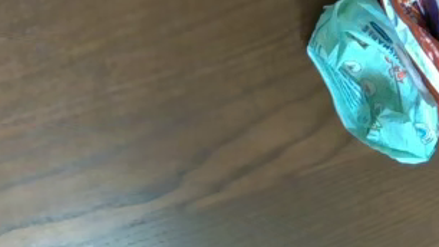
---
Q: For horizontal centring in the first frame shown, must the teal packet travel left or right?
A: left
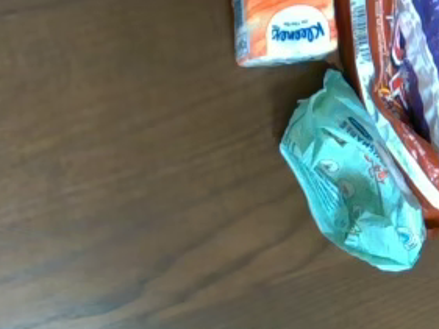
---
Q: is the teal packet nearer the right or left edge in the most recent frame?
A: right
